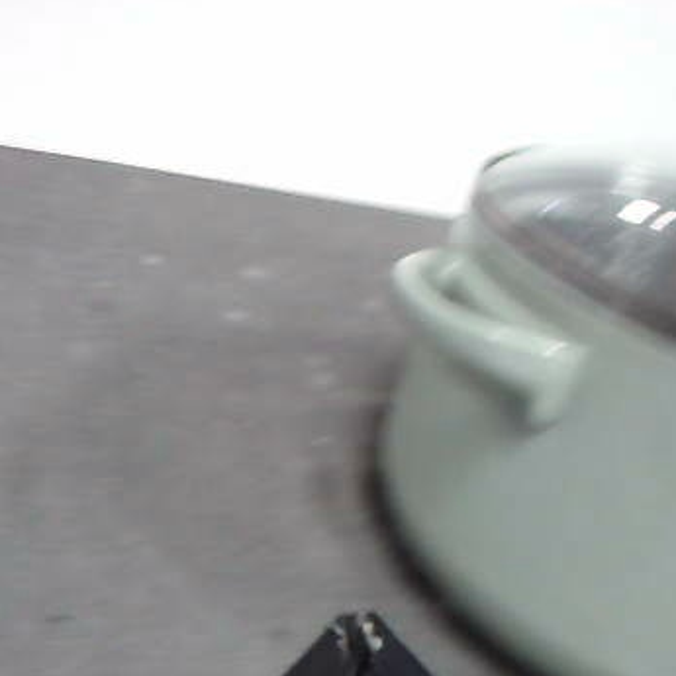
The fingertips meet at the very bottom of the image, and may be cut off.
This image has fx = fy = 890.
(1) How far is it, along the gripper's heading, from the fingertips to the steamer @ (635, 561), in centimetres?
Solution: 11.9 centimeters.
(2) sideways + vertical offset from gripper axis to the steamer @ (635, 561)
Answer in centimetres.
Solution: 8.1 centimeters to the right and 4.6 centimeters down.
